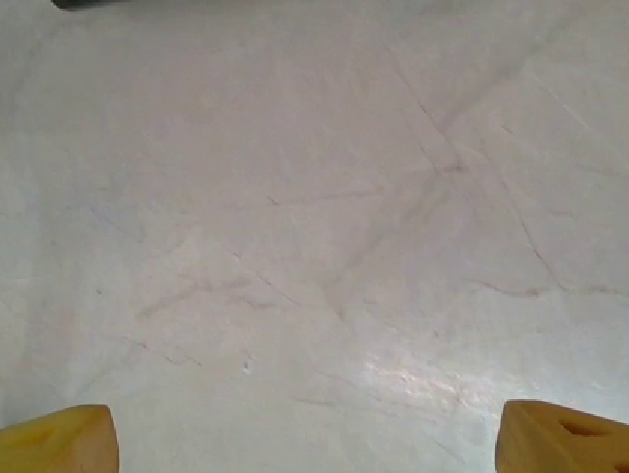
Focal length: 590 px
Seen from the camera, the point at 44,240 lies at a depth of 43.1 centimeters.
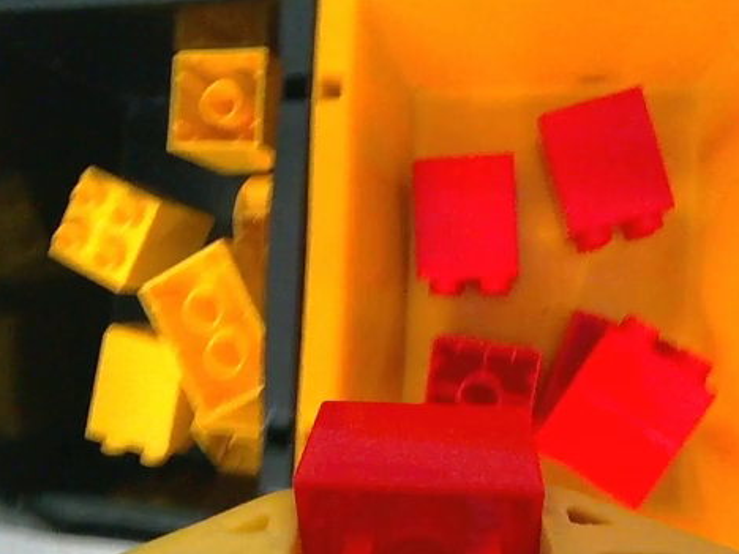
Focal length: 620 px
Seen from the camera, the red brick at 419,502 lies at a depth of 7.4 centimeters.
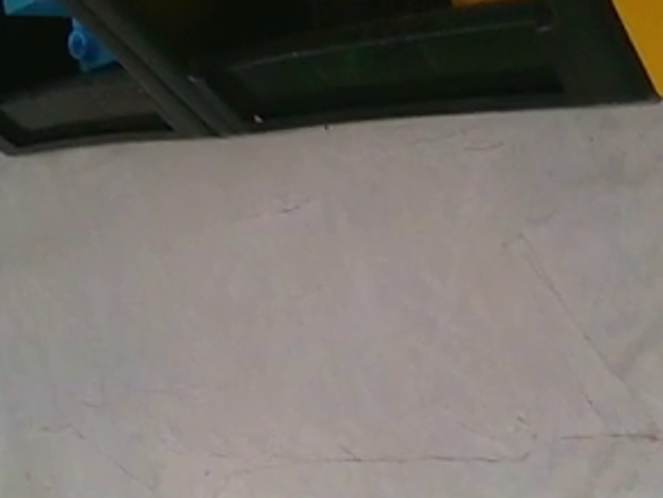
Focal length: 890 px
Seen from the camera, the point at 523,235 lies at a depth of 22.7 centimeters.
